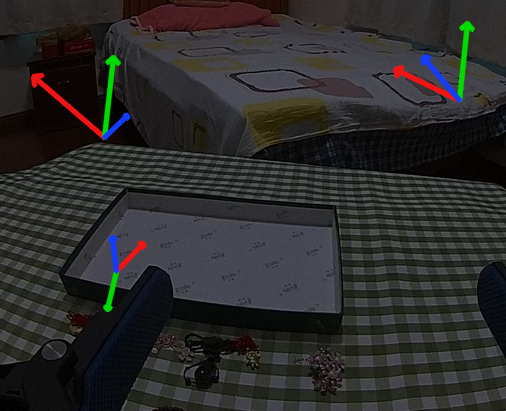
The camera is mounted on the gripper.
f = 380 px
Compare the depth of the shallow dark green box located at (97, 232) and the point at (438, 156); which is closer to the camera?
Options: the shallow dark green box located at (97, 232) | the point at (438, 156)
the shallow dark green box located at (97, 232)
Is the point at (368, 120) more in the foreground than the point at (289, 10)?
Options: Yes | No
Yes
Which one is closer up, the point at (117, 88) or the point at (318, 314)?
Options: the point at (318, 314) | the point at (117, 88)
the point at (318, 314)
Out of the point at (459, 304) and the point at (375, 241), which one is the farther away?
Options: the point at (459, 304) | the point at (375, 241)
the point at (375, 241)
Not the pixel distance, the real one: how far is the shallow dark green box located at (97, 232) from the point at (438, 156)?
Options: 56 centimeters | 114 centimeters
114 centimeters
